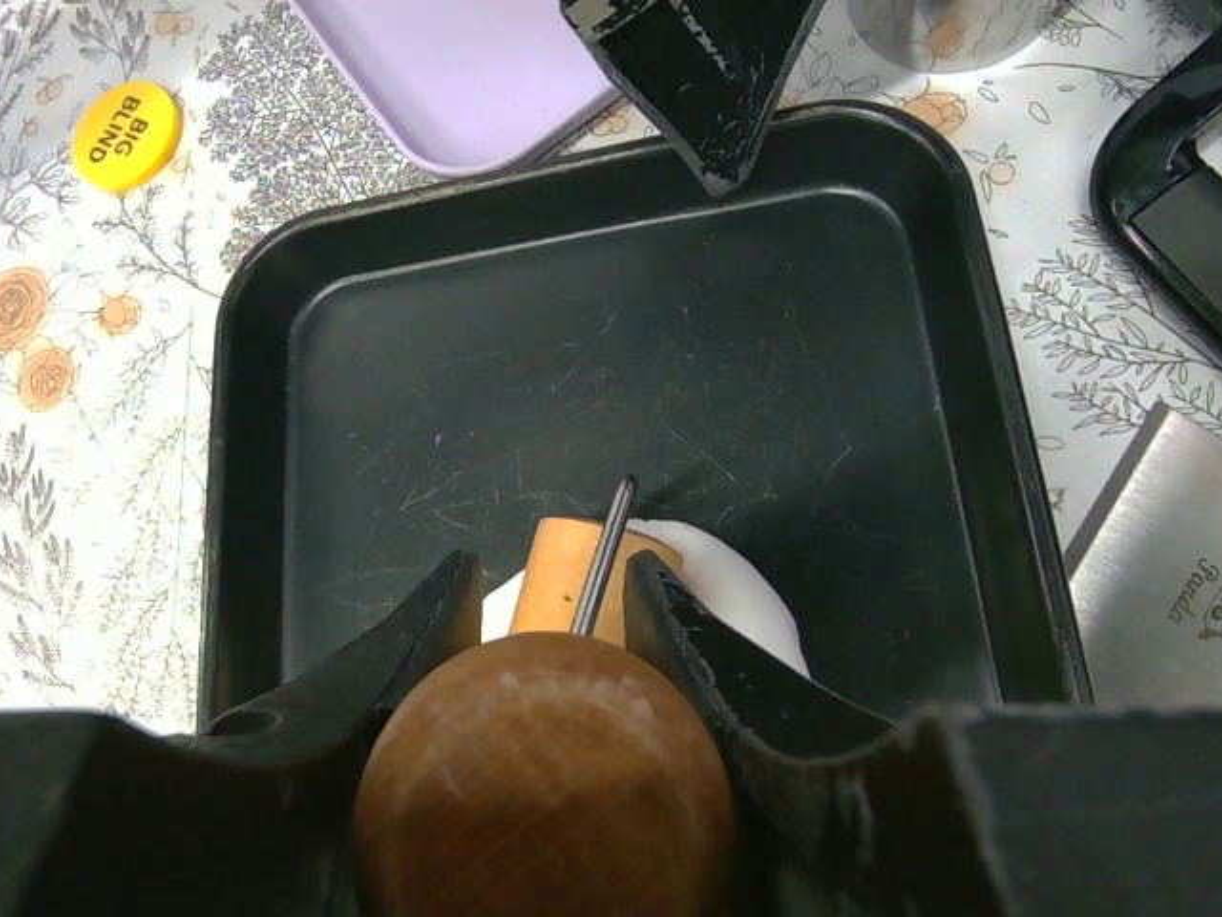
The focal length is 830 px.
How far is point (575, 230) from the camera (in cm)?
28.2
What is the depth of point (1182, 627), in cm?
21.0
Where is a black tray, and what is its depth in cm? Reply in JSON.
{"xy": [506, 339], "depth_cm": 28.0}
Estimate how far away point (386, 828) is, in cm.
6.6
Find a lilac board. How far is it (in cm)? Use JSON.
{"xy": [474, 75], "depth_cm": 30.8}
